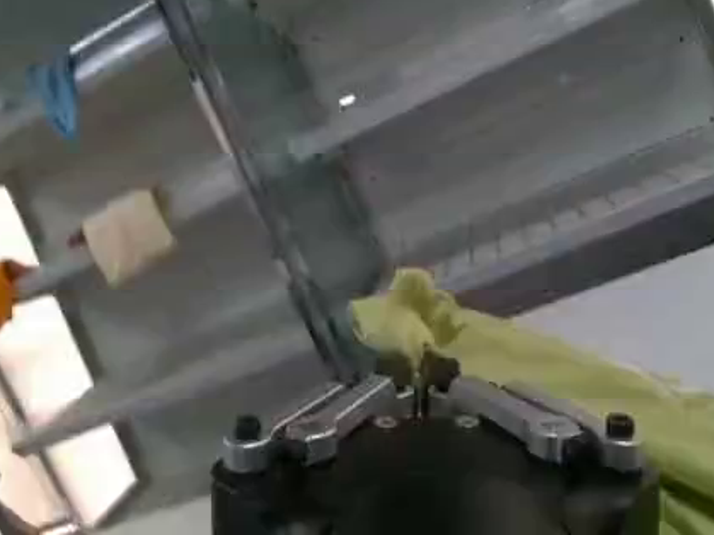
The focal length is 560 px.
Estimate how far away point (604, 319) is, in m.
0.51
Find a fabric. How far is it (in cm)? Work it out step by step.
Pixel: (128, 234)
Edges: (112, 203), (145, 268)
Size in pixels = sqrt((145 - 112)**2 + (268 - 203)**2) = 73 px
Real size ~ 15.5 cm
Distance = focal length * real size / size in pixels = 560 * 15.5 / 73 = 118.9 cm
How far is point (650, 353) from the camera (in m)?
0.43
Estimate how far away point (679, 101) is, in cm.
129.3
